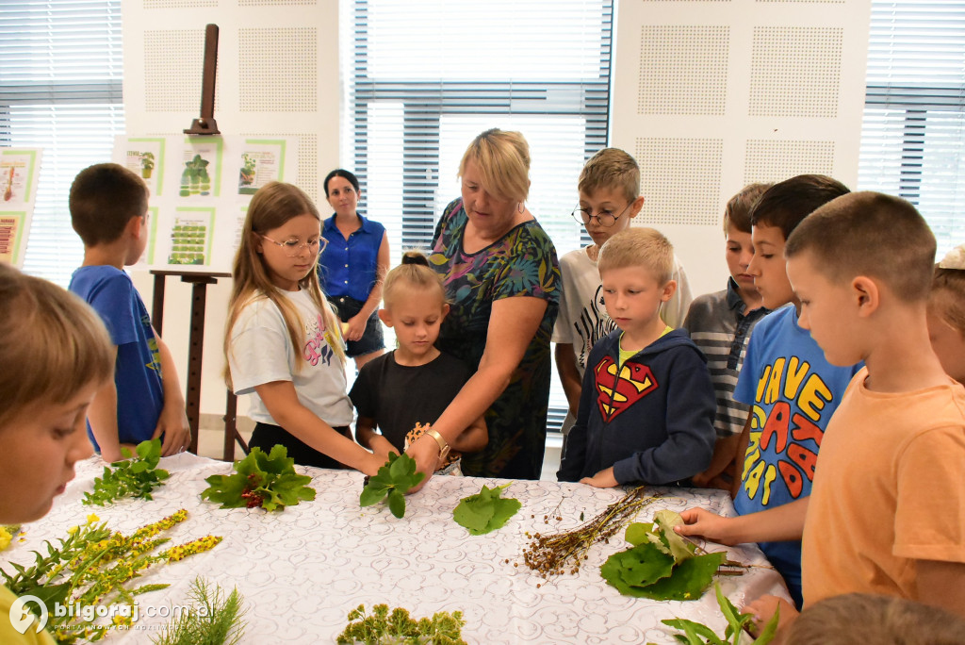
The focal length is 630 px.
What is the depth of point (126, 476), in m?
1.48
